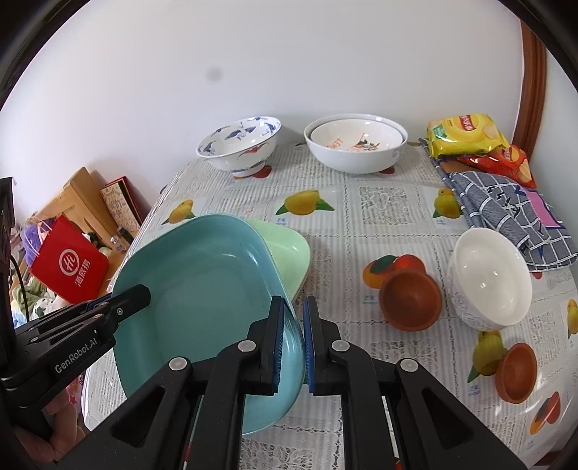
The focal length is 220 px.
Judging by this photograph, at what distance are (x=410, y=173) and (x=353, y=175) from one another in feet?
0.37

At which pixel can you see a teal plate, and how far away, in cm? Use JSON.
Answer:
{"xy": [202, 289], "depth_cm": 14.7}

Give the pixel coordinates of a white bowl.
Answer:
[491, 278]

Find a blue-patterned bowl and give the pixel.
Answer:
(240,145)

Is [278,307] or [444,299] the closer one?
[278,307]

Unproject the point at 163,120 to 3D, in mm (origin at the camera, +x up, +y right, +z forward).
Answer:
(349, -358, 465)

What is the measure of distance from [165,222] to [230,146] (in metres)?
0.23

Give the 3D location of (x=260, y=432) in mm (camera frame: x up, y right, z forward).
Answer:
(-186, -33, 164)

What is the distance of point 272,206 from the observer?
13.75 inches

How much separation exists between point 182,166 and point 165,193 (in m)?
0.16

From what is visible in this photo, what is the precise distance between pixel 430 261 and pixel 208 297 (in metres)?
0.26

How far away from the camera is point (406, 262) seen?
0.26 meters

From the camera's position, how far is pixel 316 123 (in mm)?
412

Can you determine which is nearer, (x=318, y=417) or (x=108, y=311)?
(x=108, y=311)

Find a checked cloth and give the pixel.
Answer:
(506,213)

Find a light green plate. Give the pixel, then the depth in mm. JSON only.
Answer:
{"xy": [285, 253], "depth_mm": 279}

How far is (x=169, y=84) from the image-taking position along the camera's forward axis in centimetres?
38.7

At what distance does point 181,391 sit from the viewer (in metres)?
0.05

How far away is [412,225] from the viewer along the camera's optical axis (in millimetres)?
291

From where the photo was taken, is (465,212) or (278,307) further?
(465,212)

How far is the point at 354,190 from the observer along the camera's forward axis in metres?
0.34

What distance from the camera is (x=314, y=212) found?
334 mm
